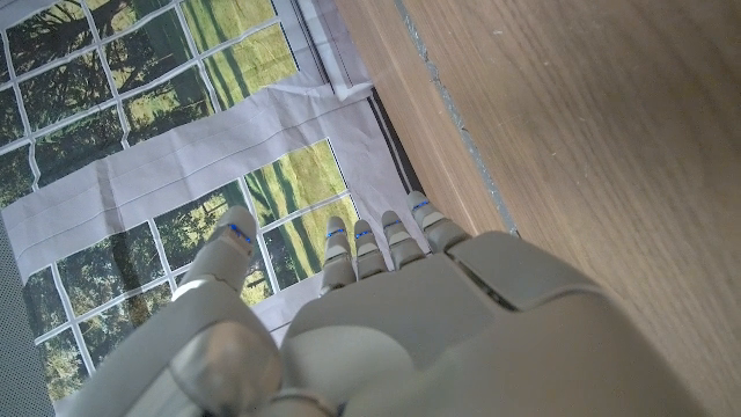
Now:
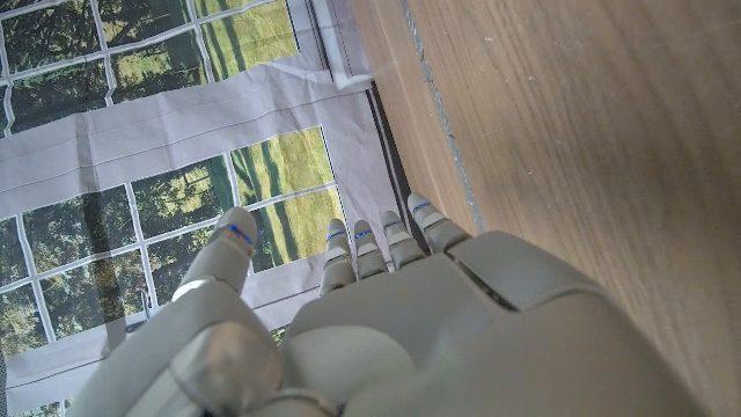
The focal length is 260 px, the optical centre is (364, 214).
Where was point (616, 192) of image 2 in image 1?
[650, 160]
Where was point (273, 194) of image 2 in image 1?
[290, 210]
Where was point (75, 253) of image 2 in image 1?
[109, 293]
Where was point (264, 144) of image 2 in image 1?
[275, 163]
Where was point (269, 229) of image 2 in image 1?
[289, 245]
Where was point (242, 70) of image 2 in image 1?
[246, 96]
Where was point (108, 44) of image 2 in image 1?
[118, 91]
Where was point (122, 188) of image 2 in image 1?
[145, 225]
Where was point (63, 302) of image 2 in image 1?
[102, 342]
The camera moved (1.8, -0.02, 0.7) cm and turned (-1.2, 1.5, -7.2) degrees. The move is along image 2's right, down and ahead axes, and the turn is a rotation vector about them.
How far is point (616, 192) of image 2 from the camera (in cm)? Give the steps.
Match in image 1: (650, 160)
Lens distortion: small
With the camera's turn undone = (650, 160) rotated by (1.2, -1.5, 7.2) degrees = (641, 191)
Shift in x = 641 - 616 = 25 px
Pixels from centre = 641 - 364 = 277 px
Depth = (focal length * move right - pixels from centre * move ahead) / shift = (260 * 1.8 - 277 * 0.7) / 25 = (468 - 193.9) / 25 = 274.1 / 25 = 11.0 cm
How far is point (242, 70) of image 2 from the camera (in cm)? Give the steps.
Match in image 1: (246, 96)
Lens distortion: small, but non-square pixels can throw off triangulation
Depth: about 53.4 cm
